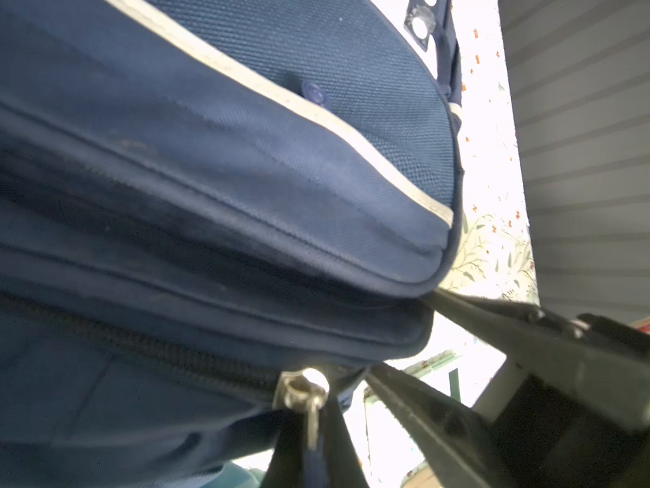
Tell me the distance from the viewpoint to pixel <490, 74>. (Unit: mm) approximately 478 mm
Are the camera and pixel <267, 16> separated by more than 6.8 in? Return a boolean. false
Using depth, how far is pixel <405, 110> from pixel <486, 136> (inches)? approximately 16.5 in
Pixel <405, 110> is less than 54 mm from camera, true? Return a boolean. false
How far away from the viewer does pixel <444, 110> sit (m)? approximately 0.140 m
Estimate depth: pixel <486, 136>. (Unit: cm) approximately 45.6 cm
